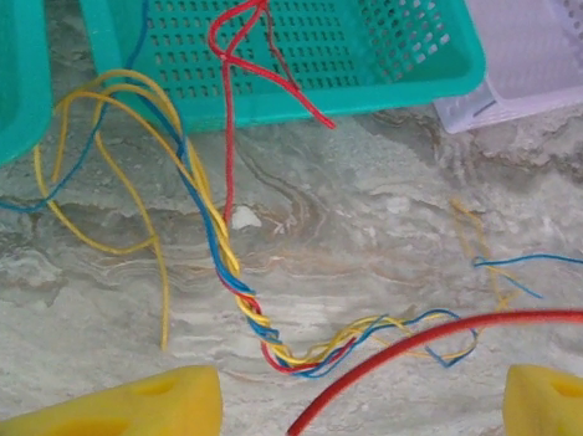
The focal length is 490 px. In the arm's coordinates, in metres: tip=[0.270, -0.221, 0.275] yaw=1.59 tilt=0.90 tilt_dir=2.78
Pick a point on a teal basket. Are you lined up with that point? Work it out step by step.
Teal basket: at (376, 34)
Going straight down, the gripper lands at: (192, 395)
Gap right in the picture ≈ 0.118 m
Gap up in the picture ≈ 0.300 m
Picture right, in the arm's axes = (cos(yaw), sin(yaw)) = (cos(1.59), sin(1.59)) = (-0.019, 1.000)
Picture up, in the arm's axes = (-sin(yaw), cos(yaw)) = (-1.000, -0.019)
Move = gap right * picture right + gap up * picture up = 0.118 * (-0.019, 1.000) + 0.300 * (-1.000, -0.019) = (-0.302, 0.112) m
Goal = tip + move = (0.270, -0.221) + (-0.302, 0.112) = (-0.032, -0.109) m
Distance to move = sqrt((-0.302)^2 + 0.112^2) = 0.322 m
Lined up (within 0.02 m)? 0.322 >= 0.02, so no
